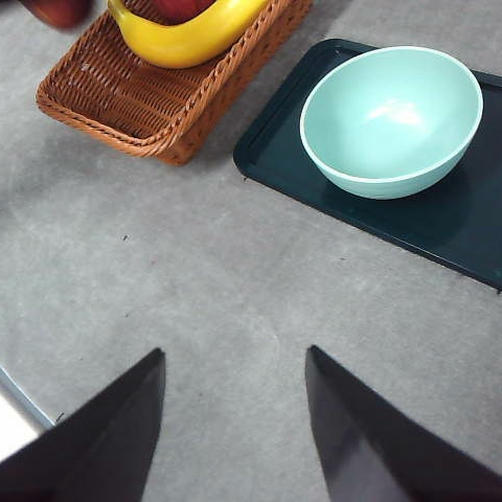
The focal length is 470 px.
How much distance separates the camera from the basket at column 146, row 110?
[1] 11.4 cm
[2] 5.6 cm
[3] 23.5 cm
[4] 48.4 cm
4
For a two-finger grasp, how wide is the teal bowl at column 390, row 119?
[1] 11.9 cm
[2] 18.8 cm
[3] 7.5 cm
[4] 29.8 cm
1
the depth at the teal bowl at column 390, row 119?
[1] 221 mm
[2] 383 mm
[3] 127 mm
2
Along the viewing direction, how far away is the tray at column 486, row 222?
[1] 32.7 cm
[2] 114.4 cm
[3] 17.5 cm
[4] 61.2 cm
1
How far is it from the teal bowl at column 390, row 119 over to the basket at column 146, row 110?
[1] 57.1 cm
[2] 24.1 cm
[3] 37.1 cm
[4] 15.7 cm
2
